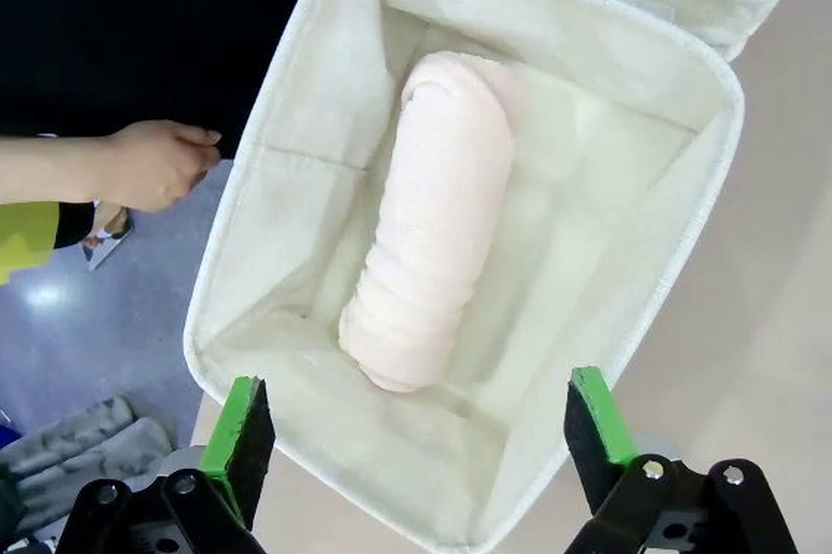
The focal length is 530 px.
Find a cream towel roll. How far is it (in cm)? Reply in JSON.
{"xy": [452, 156], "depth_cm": 29.8}
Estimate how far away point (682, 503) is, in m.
0.085
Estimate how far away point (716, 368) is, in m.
0.306
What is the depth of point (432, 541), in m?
0.250
